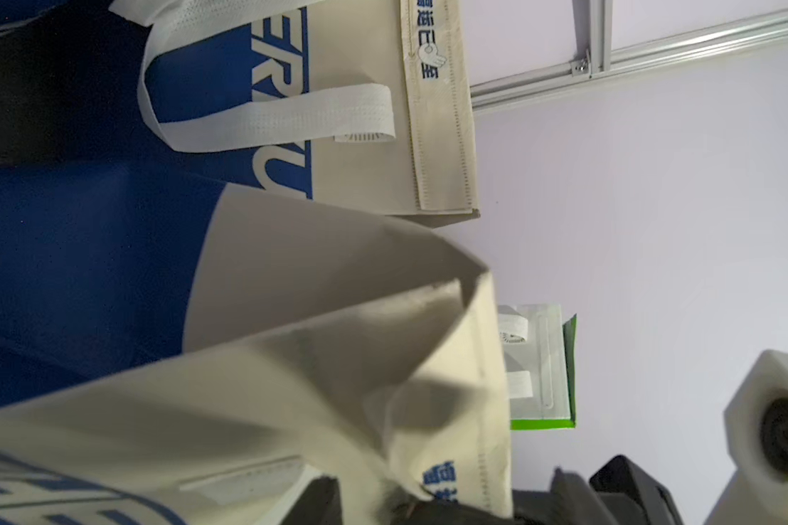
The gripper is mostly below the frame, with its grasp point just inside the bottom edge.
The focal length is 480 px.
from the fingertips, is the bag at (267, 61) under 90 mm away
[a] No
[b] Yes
[a] No
